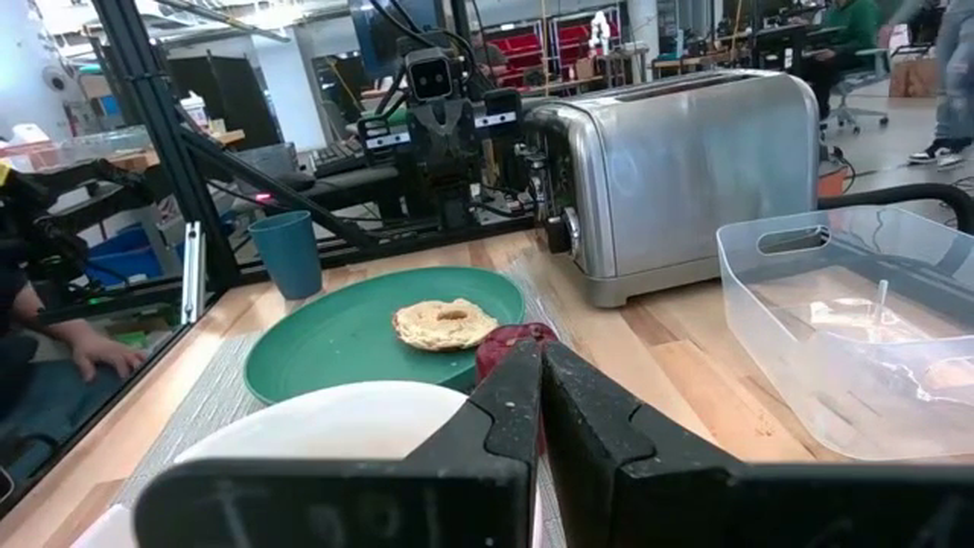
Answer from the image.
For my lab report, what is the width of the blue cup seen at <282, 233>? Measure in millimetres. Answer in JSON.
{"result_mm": 66}
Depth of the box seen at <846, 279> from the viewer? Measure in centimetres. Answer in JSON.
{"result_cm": 45.1}
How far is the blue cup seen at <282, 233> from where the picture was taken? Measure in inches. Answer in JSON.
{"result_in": 24.6}
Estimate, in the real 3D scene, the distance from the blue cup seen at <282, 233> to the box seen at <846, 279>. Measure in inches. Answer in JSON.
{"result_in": 24.5}
